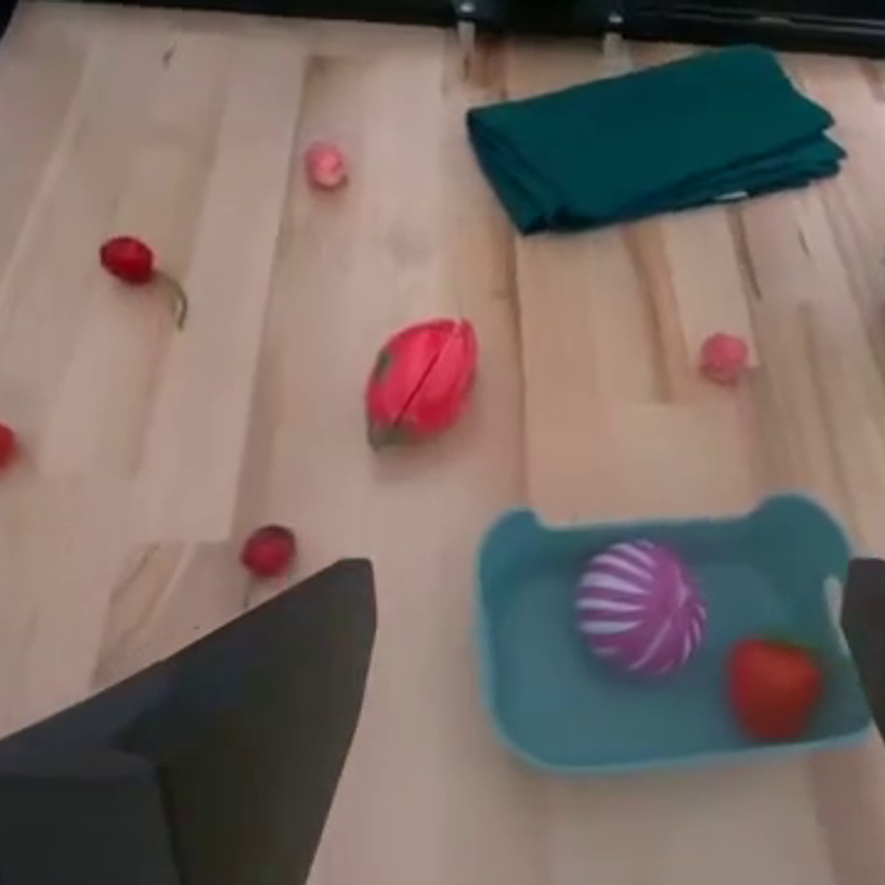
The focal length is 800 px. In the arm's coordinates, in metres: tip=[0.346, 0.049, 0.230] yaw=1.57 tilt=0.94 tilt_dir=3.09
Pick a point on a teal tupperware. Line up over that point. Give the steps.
Teal tupperware: at (588, 721)
Spot straight below the gripper: (531, 827)
Gap right in the picture ≈ 0.023 m
Gap up in the picture ≈ 0.040 m
Picture right, in the arm's axes = (cos(yaw), sin(yaw)) = (cos(1.57), sin(1.57)) = (0.001, 1.000)
Picture up, in the arm's axes = (-sin(yaw), cos(yaw)) = (-1.000, 0.001)
Move = gap right * picture right + gap up * picture up = 0.023 * (0.001, 1.000) + 0.040 * (-1.000, 0.001) = (-0.040, 0.023) m
Goal = tip + move = (0.346, 0.049) + (-0.040, 0.023) = (0.306, 0.072) m
Distance to move = sqrt((-0.040)^2 + 0.023^2) = 0.046 m
Lined up already (within 0.02 m)? 0.046 >= 0.02, so no
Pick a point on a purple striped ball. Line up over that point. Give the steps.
Purple striped ball: at (637, 598)
Spot straight below the gripper: (531, 827)
Gap right in the picture ≈ 0.040 m
Gap up in the picture ≈ 0.081 m
Picture right, in the arm's axes = (cos(yaw), sin(yaw)) = (cos(1.57), sin(1.57)) = (0.001, 1.000)
Picture up, in the arm's axes = (-sin(yaw), cos(yaw)) = (-1.000, 0.001)
Move = gap right * picture right + gap up * picture up = 0.040 * (0.001, 1.000) + 0.081 * (-1.000, 0.001) = (-0.081, 0.040) m
Goal = tip + move = (0.346, 0.049) + (-0.081, 0.040) = (0.265, 0.089) m
Distance to move = sqrt((-0.081)^2 + 0.040^2) = 0.090 m
Lined up already (within 0.02 m)? 0.090 >= 0.02, so no
